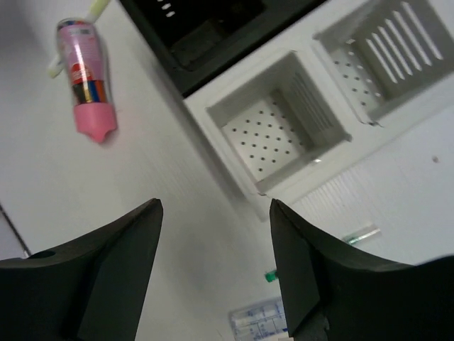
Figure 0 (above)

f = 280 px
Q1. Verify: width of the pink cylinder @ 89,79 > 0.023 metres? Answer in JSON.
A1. {"estimate": true}

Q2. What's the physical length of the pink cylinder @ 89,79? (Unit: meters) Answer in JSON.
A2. {"estimate_m": 0.136}

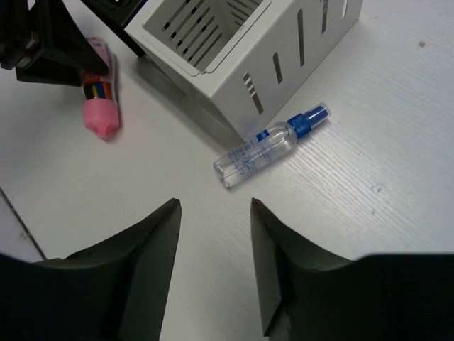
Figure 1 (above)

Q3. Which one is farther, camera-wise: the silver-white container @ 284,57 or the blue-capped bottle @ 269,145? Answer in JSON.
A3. {"estimate": "blue-capped bottle"}

